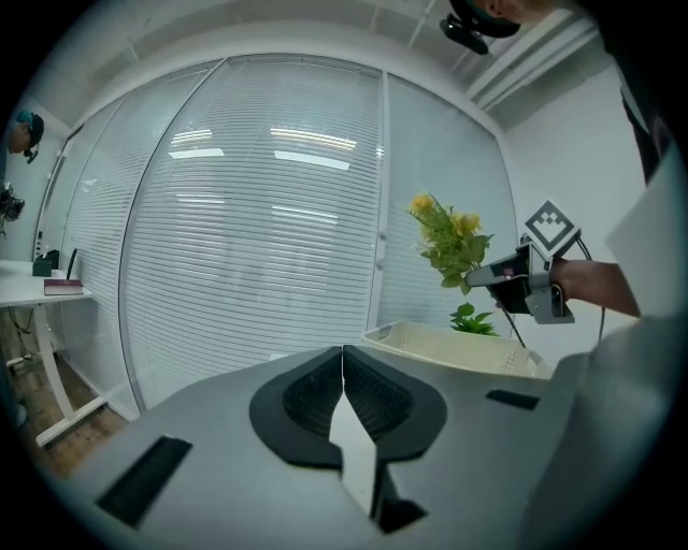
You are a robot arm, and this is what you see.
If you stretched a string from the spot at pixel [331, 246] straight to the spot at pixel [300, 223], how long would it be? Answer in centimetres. ~13.0 centimeters
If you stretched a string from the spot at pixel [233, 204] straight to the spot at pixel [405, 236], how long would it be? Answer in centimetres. ~64.2 centimeters
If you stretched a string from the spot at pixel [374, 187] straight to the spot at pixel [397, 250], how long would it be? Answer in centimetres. ~26.3 centimeters
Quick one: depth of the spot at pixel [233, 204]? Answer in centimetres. ~47.4 centimeters
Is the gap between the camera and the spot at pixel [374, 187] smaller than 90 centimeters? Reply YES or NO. YES
